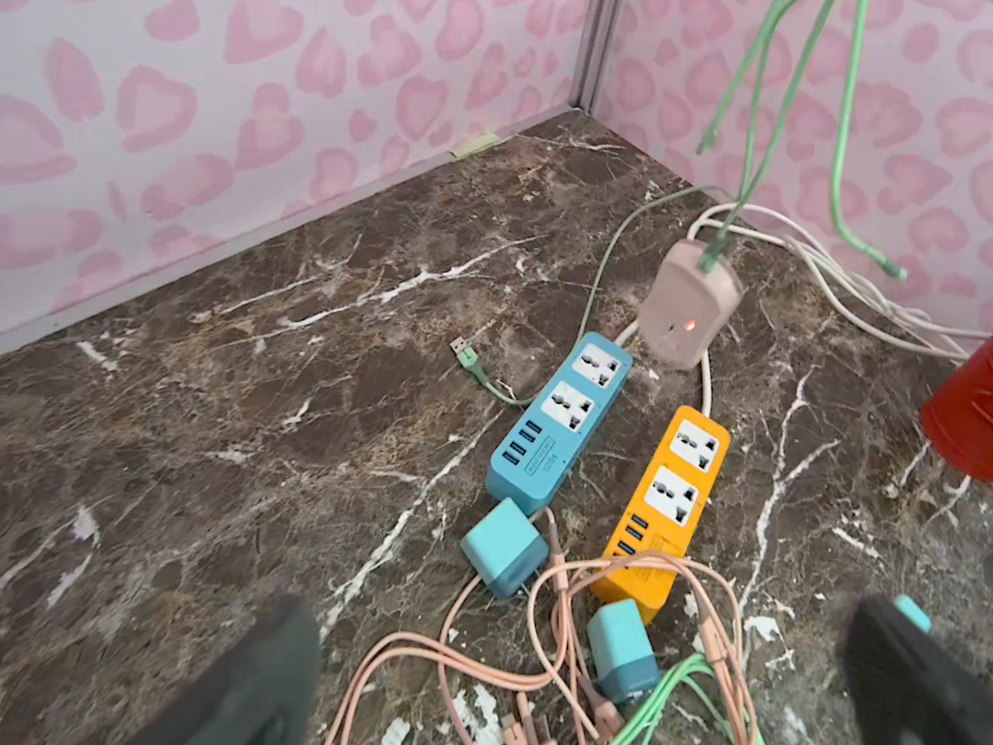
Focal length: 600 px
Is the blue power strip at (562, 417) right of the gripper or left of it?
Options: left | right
left
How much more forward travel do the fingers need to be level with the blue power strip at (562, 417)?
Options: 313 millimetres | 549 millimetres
313 millimetres
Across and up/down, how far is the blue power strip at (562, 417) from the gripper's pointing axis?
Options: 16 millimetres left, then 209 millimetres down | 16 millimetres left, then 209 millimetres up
16 millimetres left, then 209 millimetres down
